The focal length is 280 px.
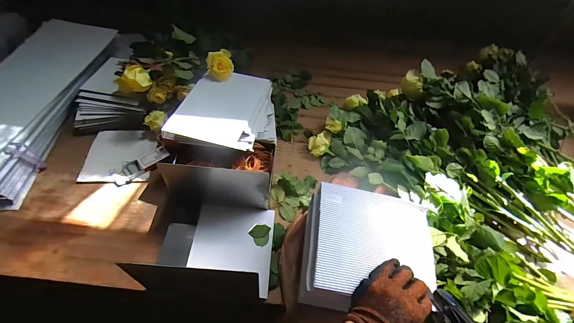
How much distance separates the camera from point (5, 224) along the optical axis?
567 millimetres

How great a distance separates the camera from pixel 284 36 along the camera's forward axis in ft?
4.116

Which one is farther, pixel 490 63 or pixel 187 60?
pixel 490 63

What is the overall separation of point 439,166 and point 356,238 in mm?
305

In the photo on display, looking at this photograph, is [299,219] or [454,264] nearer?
[454,264]

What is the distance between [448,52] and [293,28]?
2.126ft

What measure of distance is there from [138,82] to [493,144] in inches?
31.59

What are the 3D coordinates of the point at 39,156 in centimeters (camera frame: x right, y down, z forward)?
(-56.8, -1.1, 63.2)

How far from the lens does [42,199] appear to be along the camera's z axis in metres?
0.612

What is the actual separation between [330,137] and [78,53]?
84.9 centimetres

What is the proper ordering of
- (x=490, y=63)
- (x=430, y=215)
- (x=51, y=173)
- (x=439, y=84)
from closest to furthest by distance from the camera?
(x=430, y=215)
(x=51, y=173)
(x=439, y=84)
(x=490, y=63)

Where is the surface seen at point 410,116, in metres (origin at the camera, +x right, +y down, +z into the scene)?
(0.312, -0.114, 0.698)

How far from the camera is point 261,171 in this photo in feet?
1.997

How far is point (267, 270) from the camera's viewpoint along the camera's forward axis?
531 mm

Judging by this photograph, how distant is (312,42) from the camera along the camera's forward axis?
4.147 feet

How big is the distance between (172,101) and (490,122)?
0.775 metres

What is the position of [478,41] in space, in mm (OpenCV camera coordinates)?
(711, -446, 1021)

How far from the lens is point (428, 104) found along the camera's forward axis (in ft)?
2.381

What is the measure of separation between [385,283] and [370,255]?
0.064 meters

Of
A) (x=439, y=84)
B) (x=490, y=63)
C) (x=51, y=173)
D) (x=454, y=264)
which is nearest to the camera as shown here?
(x=454, y=264)

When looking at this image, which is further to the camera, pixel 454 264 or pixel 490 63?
pixel 490 63

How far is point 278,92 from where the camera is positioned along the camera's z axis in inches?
33.08

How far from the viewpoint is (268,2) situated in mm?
1173
